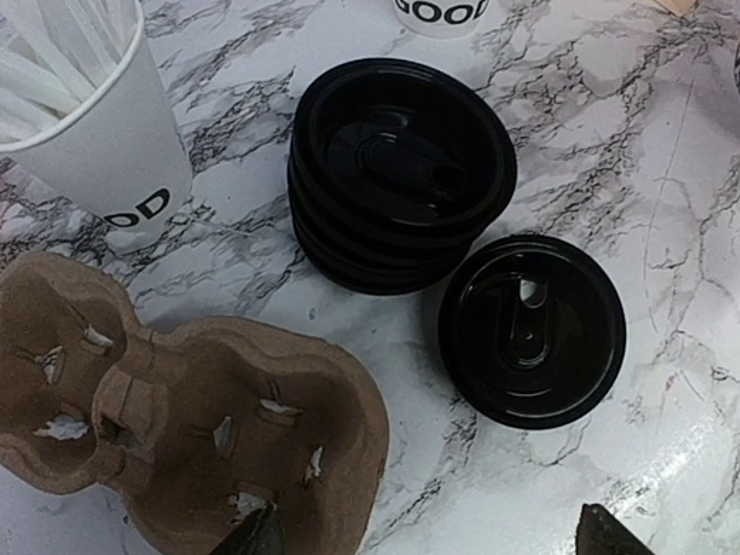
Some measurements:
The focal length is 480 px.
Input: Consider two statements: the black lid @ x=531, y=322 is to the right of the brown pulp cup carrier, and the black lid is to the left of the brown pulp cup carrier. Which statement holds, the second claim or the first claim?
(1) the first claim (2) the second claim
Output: 1
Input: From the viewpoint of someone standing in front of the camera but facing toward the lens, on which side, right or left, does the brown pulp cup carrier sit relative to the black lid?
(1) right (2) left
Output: 1
